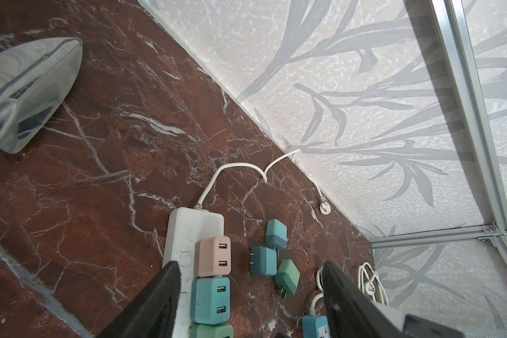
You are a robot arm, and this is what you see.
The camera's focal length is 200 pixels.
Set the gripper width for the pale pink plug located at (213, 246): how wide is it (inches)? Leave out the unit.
1.6
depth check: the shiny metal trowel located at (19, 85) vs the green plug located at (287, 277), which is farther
green plug
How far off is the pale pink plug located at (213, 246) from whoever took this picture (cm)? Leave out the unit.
24.0
